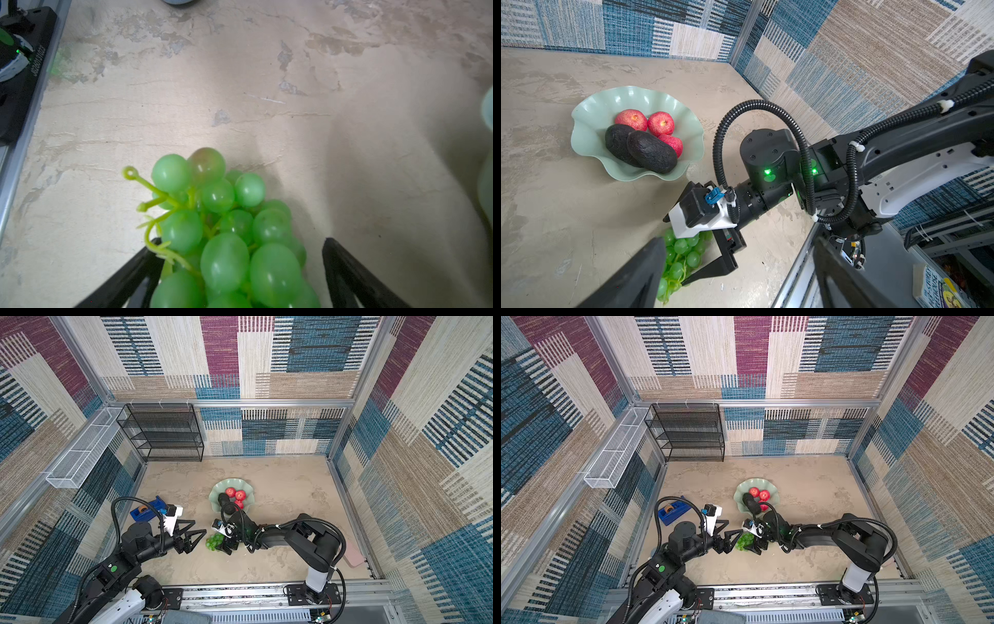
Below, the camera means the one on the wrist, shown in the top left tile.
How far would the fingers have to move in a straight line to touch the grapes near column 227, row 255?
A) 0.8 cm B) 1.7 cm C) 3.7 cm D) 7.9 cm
C)
